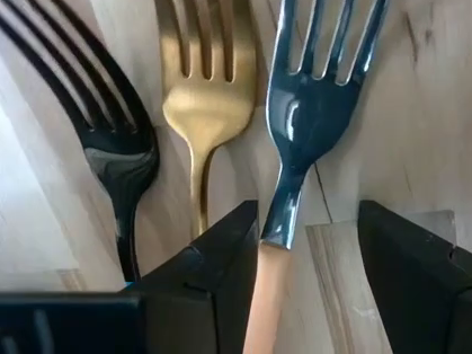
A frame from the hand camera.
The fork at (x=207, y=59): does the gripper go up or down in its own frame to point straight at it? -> up
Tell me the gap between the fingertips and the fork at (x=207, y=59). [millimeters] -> 55 mm
